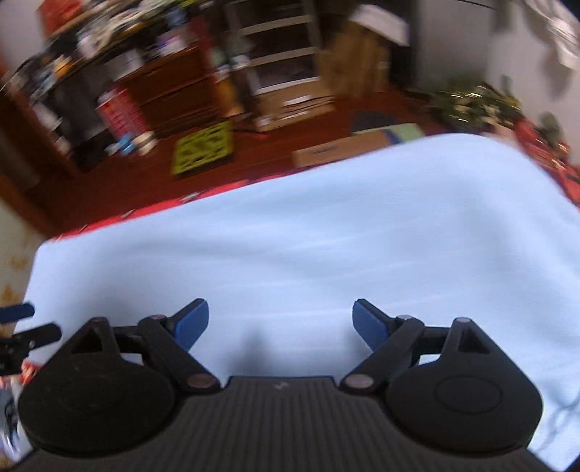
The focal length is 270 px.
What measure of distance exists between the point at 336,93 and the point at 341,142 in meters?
0.48

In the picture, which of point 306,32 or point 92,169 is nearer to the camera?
point 306,32

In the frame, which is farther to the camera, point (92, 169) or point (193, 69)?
point (92, 169)

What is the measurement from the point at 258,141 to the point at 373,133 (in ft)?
1.86

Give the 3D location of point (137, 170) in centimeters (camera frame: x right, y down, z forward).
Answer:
(-89.2, -41.2, 139.2)

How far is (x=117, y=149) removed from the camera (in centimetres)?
160.8

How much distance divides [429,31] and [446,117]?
18.97 inches

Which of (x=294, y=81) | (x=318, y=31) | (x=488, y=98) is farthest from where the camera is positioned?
(x=294, y=81)

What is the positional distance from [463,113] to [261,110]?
111.0 cm

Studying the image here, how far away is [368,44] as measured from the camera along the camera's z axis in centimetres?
105.3

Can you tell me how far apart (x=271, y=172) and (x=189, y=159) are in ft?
1.49

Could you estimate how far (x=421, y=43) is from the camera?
0.97 meters

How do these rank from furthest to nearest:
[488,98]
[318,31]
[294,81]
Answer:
1. [294,81]
2. [318,31]
3. [488,98]

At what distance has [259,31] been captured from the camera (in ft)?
3.93

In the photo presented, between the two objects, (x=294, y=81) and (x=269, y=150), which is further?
(x=294, y=81)

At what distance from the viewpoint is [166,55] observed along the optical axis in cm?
110.0

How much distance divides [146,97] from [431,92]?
1645 millimetres

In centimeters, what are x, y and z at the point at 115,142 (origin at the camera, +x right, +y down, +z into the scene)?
(-129.5, -72.9, 163.2)

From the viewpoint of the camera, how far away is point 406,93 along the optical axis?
126.1cm

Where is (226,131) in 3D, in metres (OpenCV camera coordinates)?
(-0.304, -0.547, 1.266)

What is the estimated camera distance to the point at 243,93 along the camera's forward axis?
1.26 m

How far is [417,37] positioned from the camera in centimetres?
94.1

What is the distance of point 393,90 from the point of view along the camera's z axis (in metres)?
1.33
